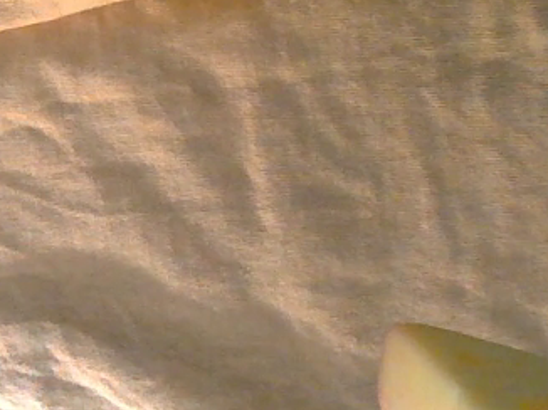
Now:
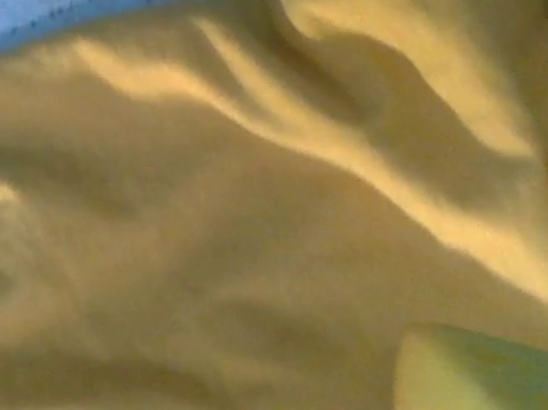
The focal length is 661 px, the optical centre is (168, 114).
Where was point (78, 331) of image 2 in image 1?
[207, 42]
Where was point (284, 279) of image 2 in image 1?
[509, 12]
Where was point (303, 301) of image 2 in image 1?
[528, 46]
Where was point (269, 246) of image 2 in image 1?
out of view
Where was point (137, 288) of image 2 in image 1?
out of view
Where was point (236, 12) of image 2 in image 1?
out of view
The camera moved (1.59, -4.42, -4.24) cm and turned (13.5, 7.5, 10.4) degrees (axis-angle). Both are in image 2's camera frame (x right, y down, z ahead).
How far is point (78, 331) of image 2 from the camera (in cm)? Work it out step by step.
Same point in image 1: (207, 42)
Lens distortion: small
Without the rotation = (207, 42) rotated by (-13.5, -7.5, -10.4) degrees = (121, 200)
Parallax in y = 200 − 331 = -131 px
Pixels from centre = 200 − 114 = 86 px
Depth = (focal length × move down − pixels from centre × move ahead) / parallax = (661 × (-4.42) − 86 × (-4.24)) / (-131) = (-2921.62 − (-364.64)) / (-131) = -2556.98 / (-131) = 19.5 cm
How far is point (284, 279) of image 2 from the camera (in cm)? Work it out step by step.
Same point in image 1: (509, 12)
Lens distortion: small
Without the rotation = (509, 12) rotated by (-13.5, -7.5, -10.4) degrees = (393, 121)
Parallax in y = 121 − 279 = -158 px
Pixels from centre = 121 − 114 = 7 px
Depth = (focal length × move down − pixels from centre × move ahead) / parallax = (661 × (-4.42) − 7 × (-4.24)) / (-158) = (-2921.62 − (-29.68)) / (-158) = -2891.94 / (-158) = 18.3 cm
